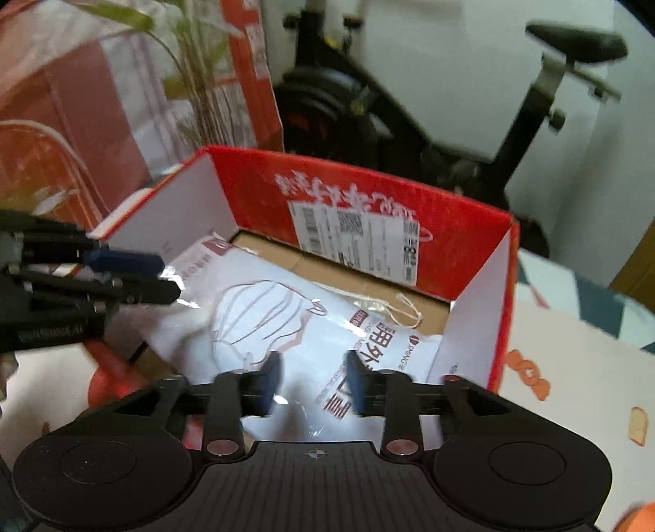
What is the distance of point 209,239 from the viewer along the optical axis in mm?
295

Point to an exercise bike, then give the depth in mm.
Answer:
(394, 121), 700 mm

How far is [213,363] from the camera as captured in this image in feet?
0.707

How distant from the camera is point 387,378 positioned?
0.093 m

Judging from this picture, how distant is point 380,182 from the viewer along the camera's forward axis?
0.227 metres

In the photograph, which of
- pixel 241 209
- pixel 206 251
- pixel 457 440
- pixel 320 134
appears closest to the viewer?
pixel 457 440

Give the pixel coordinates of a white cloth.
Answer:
(573,368)

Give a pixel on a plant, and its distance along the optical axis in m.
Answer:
(197, 82), 0.491 m

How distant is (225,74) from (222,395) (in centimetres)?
69.3

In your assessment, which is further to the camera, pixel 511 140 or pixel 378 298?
pixel 511 140

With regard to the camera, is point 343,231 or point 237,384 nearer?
point 237,384

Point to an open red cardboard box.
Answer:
(254, 188)

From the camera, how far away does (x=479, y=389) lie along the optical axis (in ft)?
0.255

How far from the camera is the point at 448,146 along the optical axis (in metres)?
0.678

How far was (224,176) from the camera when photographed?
12.35 inches

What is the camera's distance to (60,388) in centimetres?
26.9

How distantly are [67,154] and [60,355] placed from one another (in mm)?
314

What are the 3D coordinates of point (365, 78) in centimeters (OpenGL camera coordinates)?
(13.6, 53.1, -64.2)

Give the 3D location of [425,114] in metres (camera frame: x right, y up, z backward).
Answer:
(0.376, 0.574, -0.856)

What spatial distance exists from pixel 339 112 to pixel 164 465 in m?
0.854

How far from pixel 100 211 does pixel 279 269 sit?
0.417 meters
